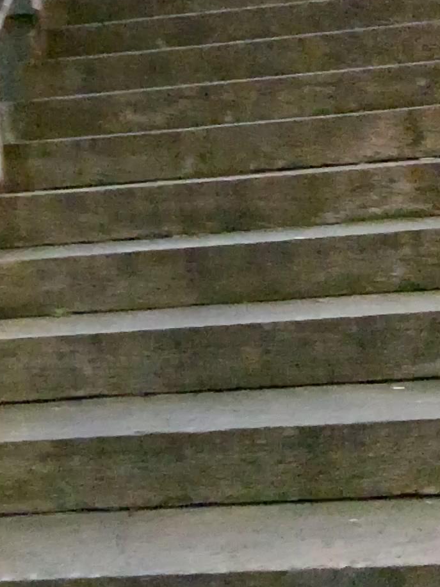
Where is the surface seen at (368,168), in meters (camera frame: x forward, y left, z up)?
(3.12, -0.45, 0.38)

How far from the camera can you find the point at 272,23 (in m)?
4.10

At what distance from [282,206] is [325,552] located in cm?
130

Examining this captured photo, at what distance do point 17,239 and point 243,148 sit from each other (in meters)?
0.81

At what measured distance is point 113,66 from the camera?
12.7 feet

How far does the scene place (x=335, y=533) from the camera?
199 cm

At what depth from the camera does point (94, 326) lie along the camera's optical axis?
8.50 ft

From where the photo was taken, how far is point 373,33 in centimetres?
397

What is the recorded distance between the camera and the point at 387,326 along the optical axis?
2.48 m

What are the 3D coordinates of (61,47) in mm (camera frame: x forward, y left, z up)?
(4091, 649, 1007)

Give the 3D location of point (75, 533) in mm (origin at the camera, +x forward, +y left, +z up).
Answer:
(2040, 287, -475)

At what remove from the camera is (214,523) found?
205cm

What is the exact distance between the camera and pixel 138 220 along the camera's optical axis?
2997mm

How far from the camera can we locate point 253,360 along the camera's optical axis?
247 cm
